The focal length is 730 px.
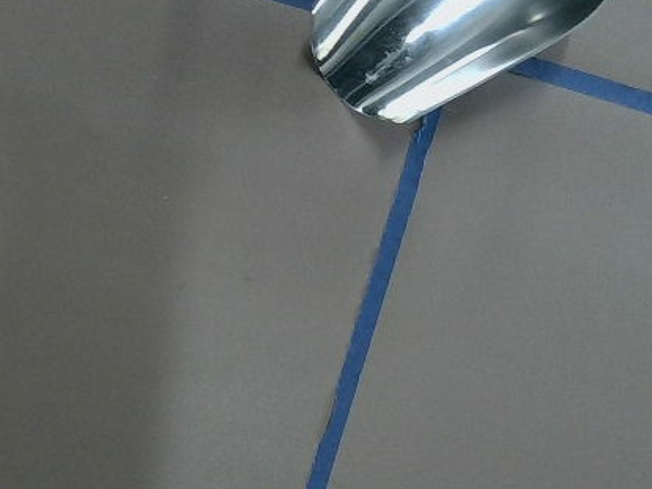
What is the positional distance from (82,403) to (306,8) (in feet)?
0.730

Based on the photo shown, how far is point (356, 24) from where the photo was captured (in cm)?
33.2

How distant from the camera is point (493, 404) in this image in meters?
0.377

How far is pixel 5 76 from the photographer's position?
0.337 metres

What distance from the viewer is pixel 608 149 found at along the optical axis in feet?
1.198

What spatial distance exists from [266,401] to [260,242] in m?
0.080

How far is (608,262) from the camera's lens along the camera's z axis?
0.372 m

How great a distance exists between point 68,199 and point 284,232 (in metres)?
0.106

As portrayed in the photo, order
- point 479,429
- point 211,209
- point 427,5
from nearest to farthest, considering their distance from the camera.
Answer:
point 427,5 → point 211,209 → point 479,429

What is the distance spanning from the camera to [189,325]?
1.179ft

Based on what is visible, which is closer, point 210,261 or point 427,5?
point 427,5

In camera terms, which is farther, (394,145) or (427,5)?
(394,145)

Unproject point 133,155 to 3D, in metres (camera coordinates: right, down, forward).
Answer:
(-0.094, -0.043, 0.346)

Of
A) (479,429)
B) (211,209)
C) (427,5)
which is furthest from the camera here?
(479,429)

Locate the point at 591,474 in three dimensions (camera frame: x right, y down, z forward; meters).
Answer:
(0.134, 0.116, 0.385)

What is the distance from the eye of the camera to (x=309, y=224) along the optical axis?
1.175 ft

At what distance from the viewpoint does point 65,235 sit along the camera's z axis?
0.349m

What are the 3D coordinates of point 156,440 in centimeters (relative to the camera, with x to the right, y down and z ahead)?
(-8.5, 9.8, 36.5)

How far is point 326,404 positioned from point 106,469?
0.377ft

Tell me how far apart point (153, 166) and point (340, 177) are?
0.300 ft

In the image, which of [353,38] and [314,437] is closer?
[353,38]

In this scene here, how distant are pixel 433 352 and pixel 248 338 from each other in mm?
93

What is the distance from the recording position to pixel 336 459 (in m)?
0.374
